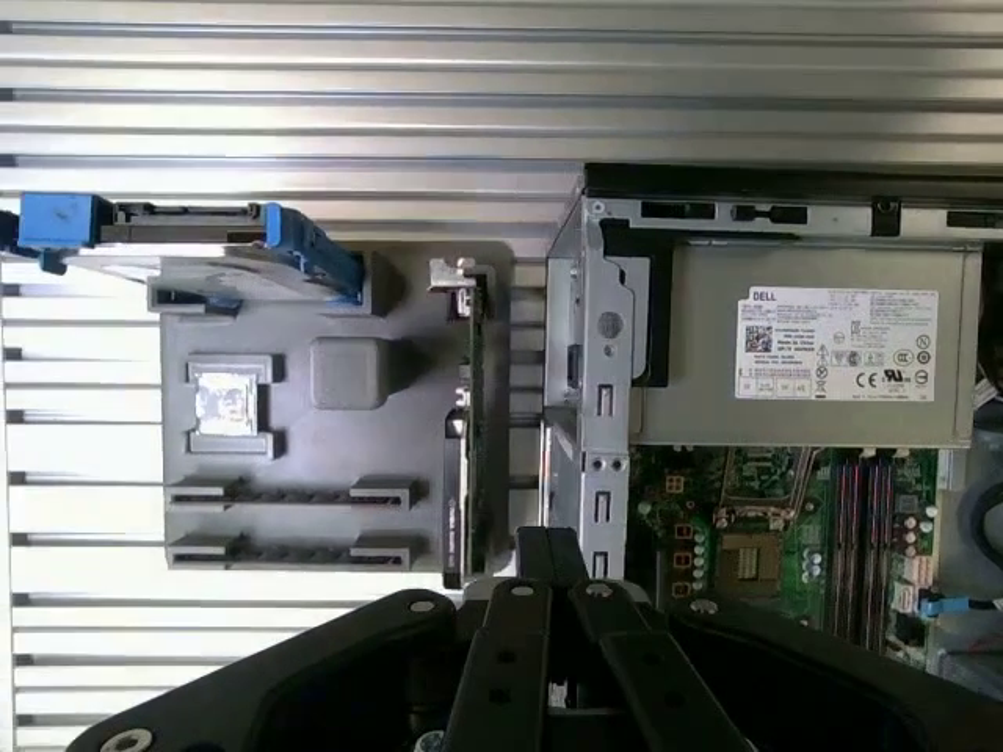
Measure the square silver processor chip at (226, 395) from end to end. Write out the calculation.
Actual size: about 3.8 cm
Opposite edges: (226, 373), (226, 436)
Apparent size = 436 - 373 = 63 px
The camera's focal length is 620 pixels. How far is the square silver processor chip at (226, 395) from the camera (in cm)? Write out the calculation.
Distance from the camera = focal length * actual size / apparent size = 620 * 3.8 / 63 = 37.4 cm
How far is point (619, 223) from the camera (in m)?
0.220
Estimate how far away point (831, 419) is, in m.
0.237
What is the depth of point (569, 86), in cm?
37.8
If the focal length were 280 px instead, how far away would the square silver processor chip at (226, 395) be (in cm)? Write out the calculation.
Distance from the camera = focal length * actual size / apparent size = 280 * 3.8 / 63 = 16.9 cm
